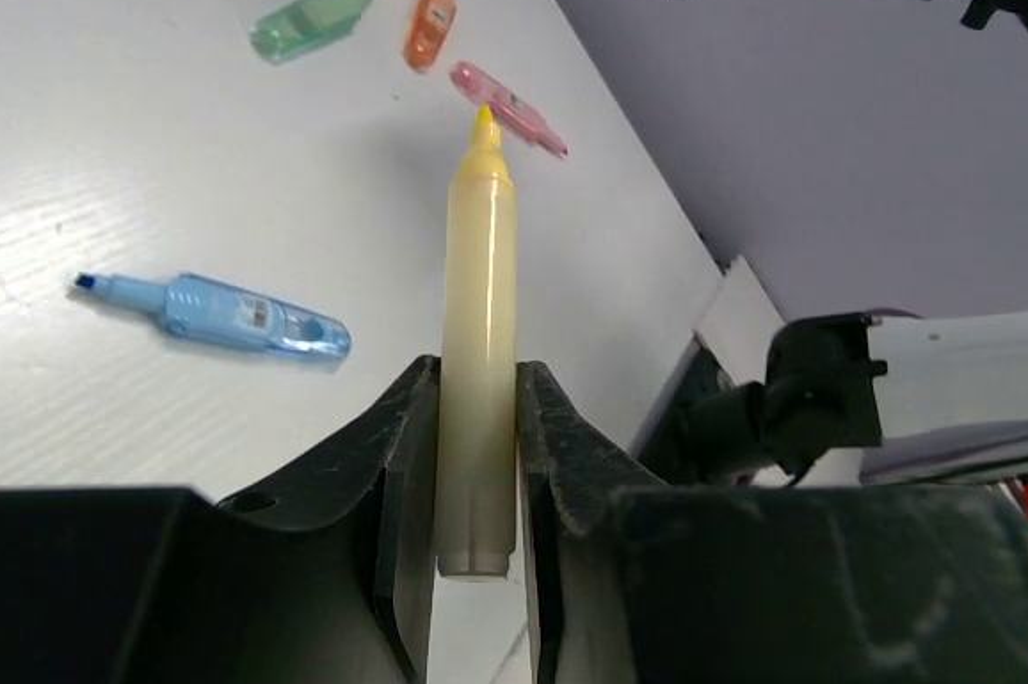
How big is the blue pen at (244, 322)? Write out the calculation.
Actual size ≈ 11.4 cm
Endpoints: (78, 275), (347, 351)
Size in pixels = √((347 - 78)² + (351 - 275)²) = 280 px
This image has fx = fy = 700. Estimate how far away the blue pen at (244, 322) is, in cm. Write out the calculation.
Depth = focal length × actual size / size in pixels = 700 × 11.4 / 280 = 28.5 cm
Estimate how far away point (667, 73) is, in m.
0.72
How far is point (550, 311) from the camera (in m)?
0.47
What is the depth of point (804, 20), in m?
0.64
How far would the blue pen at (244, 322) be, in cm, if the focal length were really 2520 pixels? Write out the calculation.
Depth = focal length × actual size / size in pixels = 2520 × 11.4 / 280 = 102.6 cm
